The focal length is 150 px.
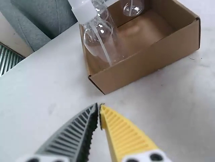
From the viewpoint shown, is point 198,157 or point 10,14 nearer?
point 198,157

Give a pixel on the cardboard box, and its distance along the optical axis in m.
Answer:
[151, 57], 0.207 m

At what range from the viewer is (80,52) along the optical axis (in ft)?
1.198

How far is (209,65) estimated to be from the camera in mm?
200

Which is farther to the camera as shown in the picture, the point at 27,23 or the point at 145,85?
the point at 27,23

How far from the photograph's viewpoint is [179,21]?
23.1 cm

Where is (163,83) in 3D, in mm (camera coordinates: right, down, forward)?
(79, 3, 214)

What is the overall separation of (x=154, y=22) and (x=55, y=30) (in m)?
0.319

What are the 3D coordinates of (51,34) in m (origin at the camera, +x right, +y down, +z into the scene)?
(-0.182, -0.152, 0.497)

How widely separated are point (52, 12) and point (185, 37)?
37.8 cm

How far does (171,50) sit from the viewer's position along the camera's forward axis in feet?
0.677

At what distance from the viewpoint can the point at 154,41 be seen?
0.875 ft

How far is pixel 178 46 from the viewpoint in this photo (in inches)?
8.01

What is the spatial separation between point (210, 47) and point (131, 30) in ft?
0.489

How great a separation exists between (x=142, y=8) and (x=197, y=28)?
0.147 metres

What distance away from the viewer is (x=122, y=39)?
31.0cm

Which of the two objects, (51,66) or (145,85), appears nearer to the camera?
(145,85)

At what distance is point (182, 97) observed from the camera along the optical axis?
0.627 feet
